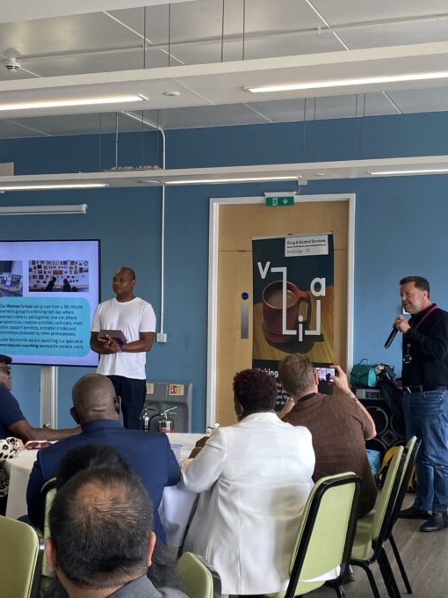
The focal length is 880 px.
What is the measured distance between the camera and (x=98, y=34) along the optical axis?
570 centimetres

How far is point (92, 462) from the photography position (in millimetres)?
2547

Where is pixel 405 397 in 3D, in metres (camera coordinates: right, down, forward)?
(1.28, 0.70, 6.31)

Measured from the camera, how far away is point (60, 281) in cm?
923

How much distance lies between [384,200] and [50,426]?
3.95 metres

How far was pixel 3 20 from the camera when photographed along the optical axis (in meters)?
3.61

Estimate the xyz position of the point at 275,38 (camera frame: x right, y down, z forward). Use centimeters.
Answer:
(33, -170, 578)

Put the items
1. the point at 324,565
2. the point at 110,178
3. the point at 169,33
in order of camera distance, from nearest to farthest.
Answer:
the point at 324,565, the point at 169,33, the point at 110,178

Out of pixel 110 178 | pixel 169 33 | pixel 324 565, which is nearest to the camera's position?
pixel 324 565

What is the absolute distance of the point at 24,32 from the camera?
5666 mm

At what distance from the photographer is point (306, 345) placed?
834 cm

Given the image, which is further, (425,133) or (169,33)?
(425,133)

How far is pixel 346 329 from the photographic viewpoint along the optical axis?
811 cm

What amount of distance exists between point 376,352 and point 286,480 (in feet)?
14.8

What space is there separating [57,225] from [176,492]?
5.95m

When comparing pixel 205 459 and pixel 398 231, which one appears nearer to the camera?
pixel 205 459

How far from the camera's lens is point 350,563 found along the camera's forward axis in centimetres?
383

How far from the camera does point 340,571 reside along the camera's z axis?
3.69 meters

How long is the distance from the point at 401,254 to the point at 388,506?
4.22m

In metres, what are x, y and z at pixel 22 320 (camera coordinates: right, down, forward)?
(-2.16, 0.23, 9.41)

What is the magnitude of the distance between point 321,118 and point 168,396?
3029 millimetres

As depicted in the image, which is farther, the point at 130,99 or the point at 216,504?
the point at 130,99

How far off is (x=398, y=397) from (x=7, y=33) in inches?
165
